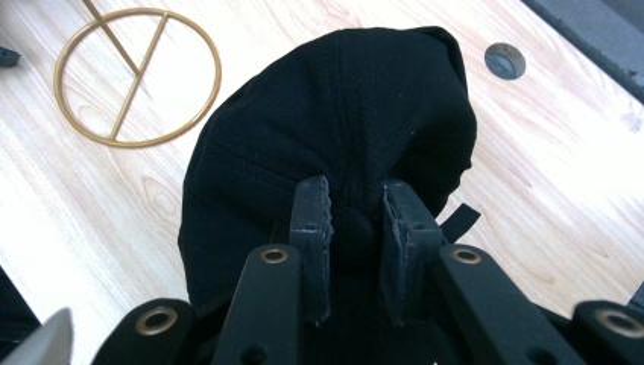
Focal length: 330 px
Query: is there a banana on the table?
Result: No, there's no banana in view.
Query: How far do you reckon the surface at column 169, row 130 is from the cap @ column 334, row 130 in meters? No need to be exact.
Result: 0.26
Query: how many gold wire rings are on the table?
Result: Just one
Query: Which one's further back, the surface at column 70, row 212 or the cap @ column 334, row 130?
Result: surface at column 70, row 212
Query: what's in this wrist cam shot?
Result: A gripper's two dark jaws are over a dark fabric cap on a light wood-grain surface, with a gold-coloured wire ring stand at the upper left.
